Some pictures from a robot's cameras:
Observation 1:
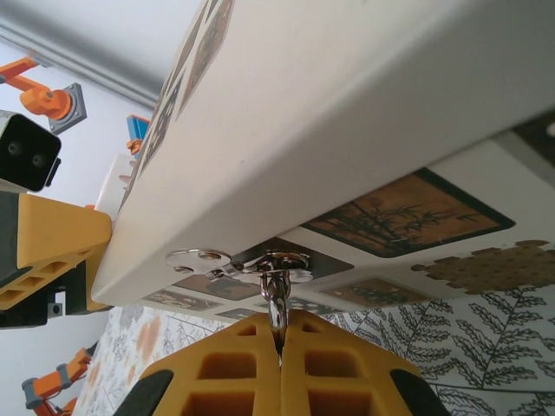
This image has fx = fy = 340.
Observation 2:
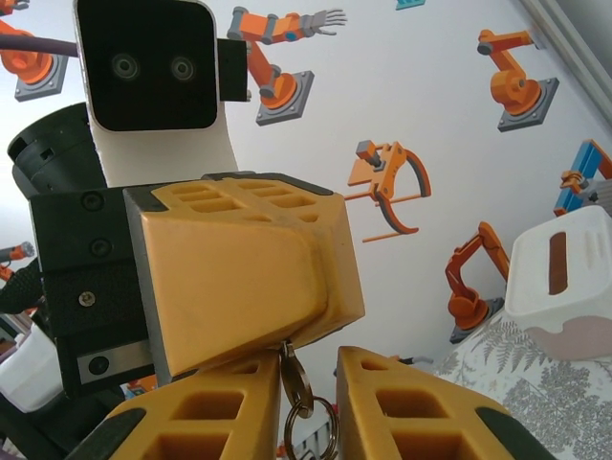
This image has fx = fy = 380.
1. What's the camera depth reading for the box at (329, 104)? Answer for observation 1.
4.0cm
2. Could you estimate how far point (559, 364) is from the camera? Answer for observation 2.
46.7cm
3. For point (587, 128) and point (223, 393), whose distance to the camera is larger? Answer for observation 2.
point (587, 128)
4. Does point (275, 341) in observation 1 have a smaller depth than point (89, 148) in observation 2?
yes
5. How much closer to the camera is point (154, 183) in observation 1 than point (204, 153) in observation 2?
3.2cm
